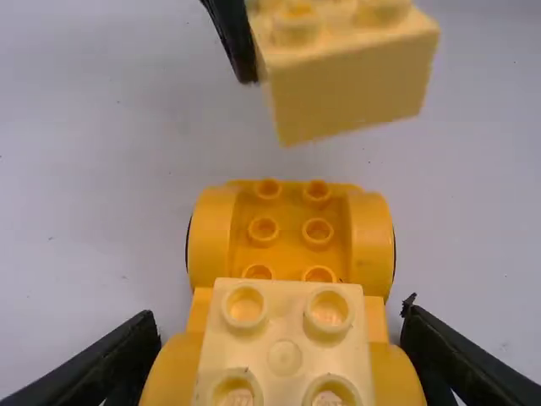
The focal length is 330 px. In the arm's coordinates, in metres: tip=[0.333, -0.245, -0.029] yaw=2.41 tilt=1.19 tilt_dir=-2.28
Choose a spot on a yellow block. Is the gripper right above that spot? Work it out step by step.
Yellow block: pixel (285, 359)
Spot straight below the gripper: (279, 326)
Gap right in the picture ~ 0.003 m
Gap up in the picture ~ -0.018 m
Picture right, in the arm's axes = (cos(yaw), sin(yaw)) = (cos(2.41), sin(2.41)) = (-0.744, 0.668)
Picture up, in the arm's axes = (-sin(yaw), cos(yaw)) = (-0.668, -0.744)
Move = gap right * picture right + gap up * picture up = 0.003 * (-0.744, 0.668) + (-0.018) * (-0.668, -0.744) = (0.010, 0.015) m
New position = tip + move = (0.333, -0.245) + (0.010, 0.015) = (0.343, -0.230) m
Distance to move = sqrt(0.010**2 + 0.015**2) = 0.018 m
Lined up (within 0.02 m)? 0.018 < 0.02, so yes
